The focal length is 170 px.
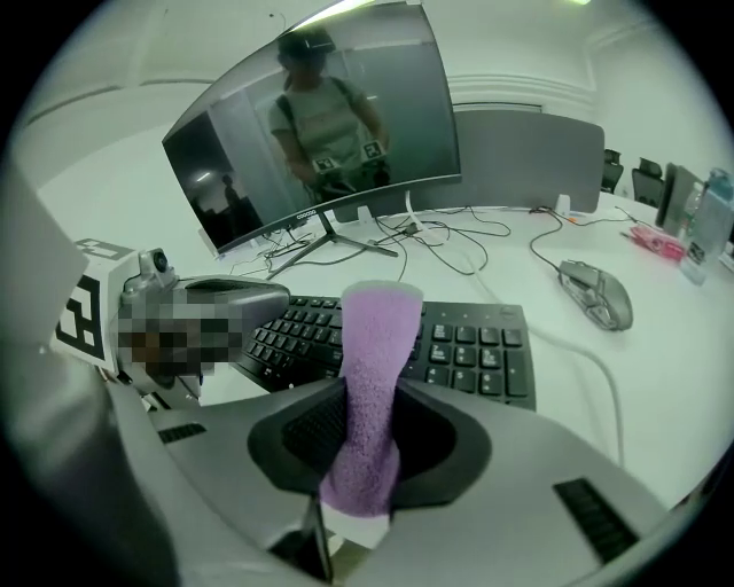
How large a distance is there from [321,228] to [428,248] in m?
0.465

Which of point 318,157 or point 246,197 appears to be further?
point 246,197

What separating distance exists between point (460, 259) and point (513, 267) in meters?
0.081

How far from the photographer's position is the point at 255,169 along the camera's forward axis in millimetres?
268

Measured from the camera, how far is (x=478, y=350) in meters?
0.118

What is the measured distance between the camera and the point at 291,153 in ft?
0.833

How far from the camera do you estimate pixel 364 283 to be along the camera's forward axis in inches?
4.32

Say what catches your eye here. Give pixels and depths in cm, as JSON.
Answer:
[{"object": "cloth", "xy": [374, 344], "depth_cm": 9.8}]

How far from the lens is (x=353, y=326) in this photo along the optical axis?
104 mm

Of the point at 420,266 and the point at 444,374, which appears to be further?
the point at 420,266

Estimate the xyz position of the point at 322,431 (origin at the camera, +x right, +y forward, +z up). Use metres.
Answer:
(-0.022, 0.068, -0.066)

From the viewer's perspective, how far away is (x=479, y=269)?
223 millimetres

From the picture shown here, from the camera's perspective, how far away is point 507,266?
214 millimetres

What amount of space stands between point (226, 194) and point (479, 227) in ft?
1.881

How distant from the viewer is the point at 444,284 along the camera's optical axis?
222 millimetres

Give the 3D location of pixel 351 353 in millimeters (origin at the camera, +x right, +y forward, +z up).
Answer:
(-11, 100, -36)

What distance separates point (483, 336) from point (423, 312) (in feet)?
0.184

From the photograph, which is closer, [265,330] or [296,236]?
[265,330]
